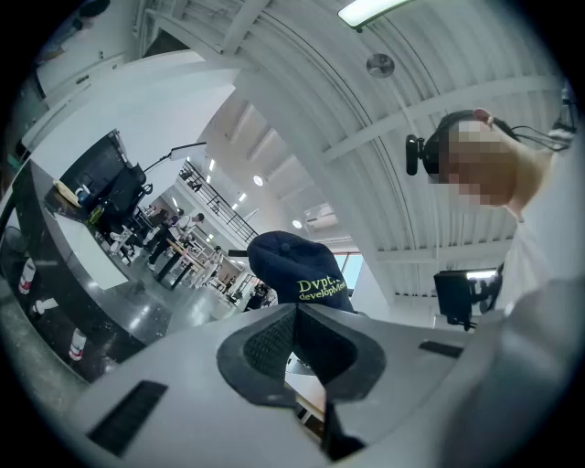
What's the z-distance of pixel (241,119) from the camera?
Answer:
About 490 cm from the camera.
What's the z-distance of pixel (406,269) from the camera?
Answer:
About 246 cm from the camera.
What's the z-distance of pixel (357,292) from the camera?
Answer:
About 444 cm from the camera.
What's the z-distance of pixel (278,168) from the camera?
Answer:
About 619 cm from the camera.
What's the z-distance of pixel (327,194) from the camera?
Answer:
About 188 cm from the camera.
What's the z-distance of pixel (385,144) from the camera?
Answer:
About 123 cm from the camera.
Based on this photo, what's the distance between pixel (385,144) and pixel (327,194)?
Answer:
About 97 cm.
distance camera pixel (398,208)
Answer:
About 170 cm from the camera.
